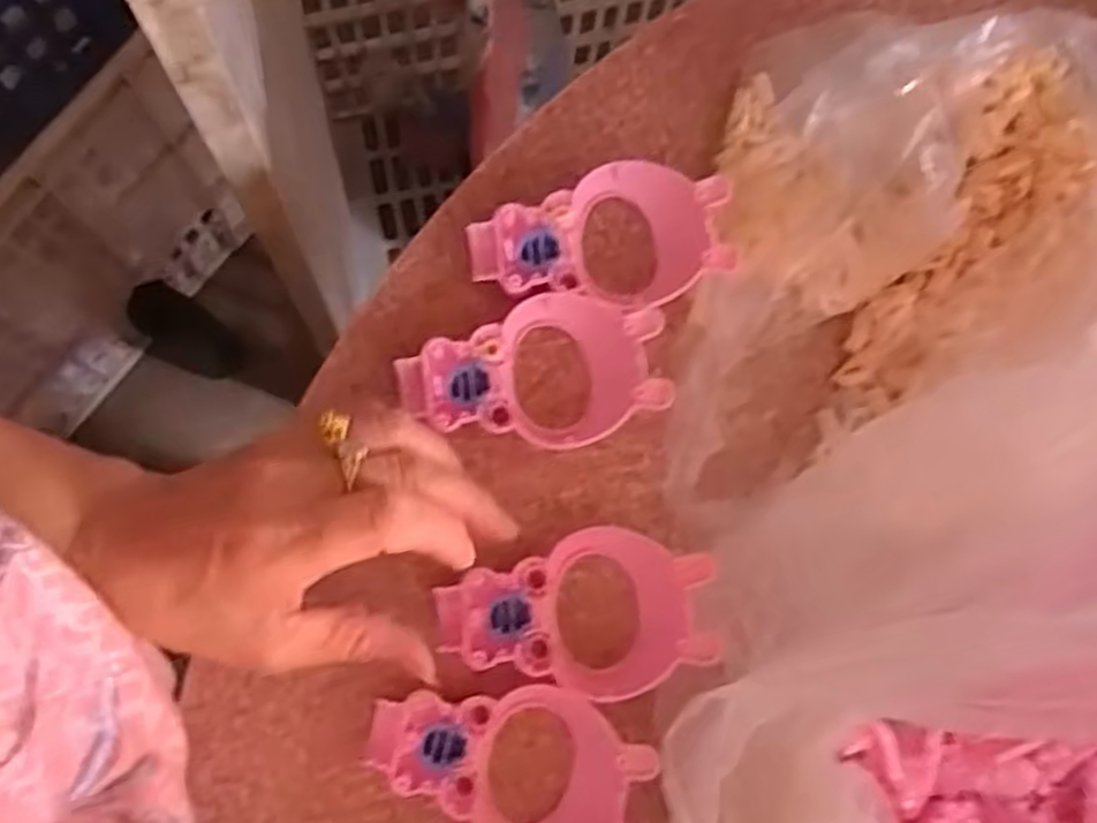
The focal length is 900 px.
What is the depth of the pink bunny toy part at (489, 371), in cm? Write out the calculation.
Endpoints: (394, 362), (662, 330)
Actual span ≈ 10.7 cm
Span in the image = √((662 - 394)² + (362 - 330)²) = 270 px
Distance = focal length · actual span / span in the image = 900 · 10.7 / 270 = 35.7 cm
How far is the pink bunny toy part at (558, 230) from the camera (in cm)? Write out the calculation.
Endpoints: (467, 245), (729, 252)
Actual span ≈ 10.6 cm
Span in the image = √((729 - 467)² + (252 - 245)²) = 262 px
Distance = focal length · actual span / span in the image = 900 · 10.6 / 262 = 36.4 cm
